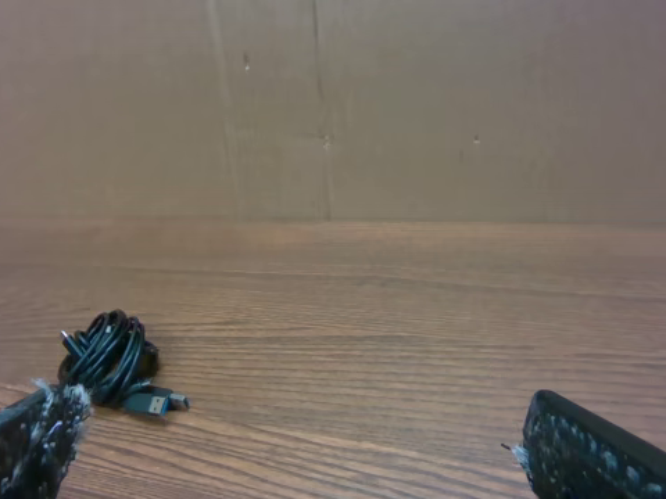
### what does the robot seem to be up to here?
it looks like it may be about to pick up the bundled cable, though its gripper is still open.

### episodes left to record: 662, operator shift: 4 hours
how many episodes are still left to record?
662 episodes

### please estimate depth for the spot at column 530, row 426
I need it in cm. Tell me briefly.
Roughly 9.7 cm from the viewpoint.

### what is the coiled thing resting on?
a wood-grain surface

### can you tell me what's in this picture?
a bundled dark cable with a usb plug lies on a wood-grain surface in front of a plain brownish wall, with two worn dark gripper fingers at the bottom corners.

